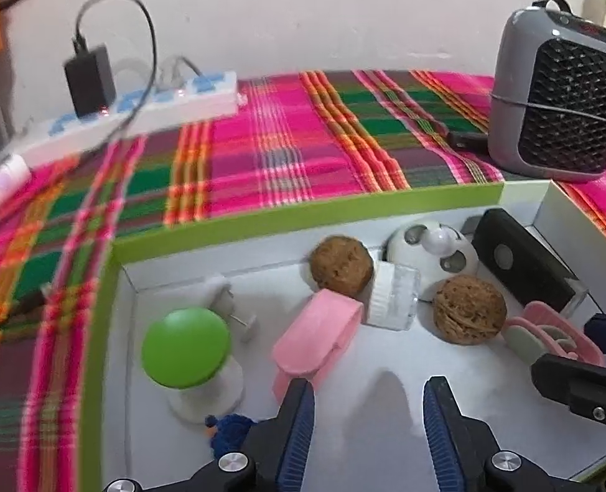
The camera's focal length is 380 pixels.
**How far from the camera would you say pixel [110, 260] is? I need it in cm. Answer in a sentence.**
Along the camera's viewing axis, pixel [110, 260] is 15.7 centimeters out.

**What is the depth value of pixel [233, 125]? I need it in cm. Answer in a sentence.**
The z-distance from the camera to pixel [233, 125] is 32.7 centimeters.

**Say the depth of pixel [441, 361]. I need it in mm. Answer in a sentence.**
The camera is separated from pixel [441, 361] by 145 millimeters.

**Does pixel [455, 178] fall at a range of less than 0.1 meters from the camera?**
no

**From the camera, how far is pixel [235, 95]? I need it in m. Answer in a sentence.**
The distance between the lens and pixel [235, 95] is 0.336 meters.

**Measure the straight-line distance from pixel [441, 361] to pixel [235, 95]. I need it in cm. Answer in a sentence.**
Pixel [235, 95] lies at a distance from pixel [441, 361] of about 29.4 centimeters.

